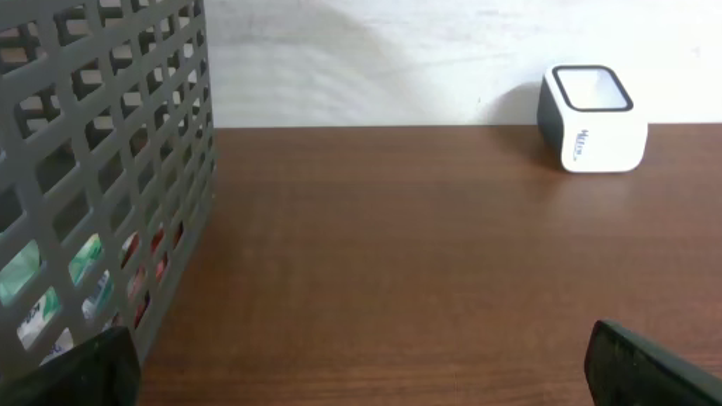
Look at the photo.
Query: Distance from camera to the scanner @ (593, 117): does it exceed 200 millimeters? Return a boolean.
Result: True
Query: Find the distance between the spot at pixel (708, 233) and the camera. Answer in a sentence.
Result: It's roughly 404 millimeters from the lens.
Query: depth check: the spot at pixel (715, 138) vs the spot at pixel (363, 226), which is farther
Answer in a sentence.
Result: I'd go with the spot at pixel (715, 138).
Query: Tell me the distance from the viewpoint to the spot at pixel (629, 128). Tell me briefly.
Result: About 478 millimeters.
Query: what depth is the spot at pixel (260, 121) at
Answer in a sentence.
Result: The depth is 634 millimeters.
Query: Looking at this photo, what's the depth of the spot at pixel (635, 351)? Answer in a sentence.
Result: The spot at pixel (635, 351) sits about 81 millimeters away.
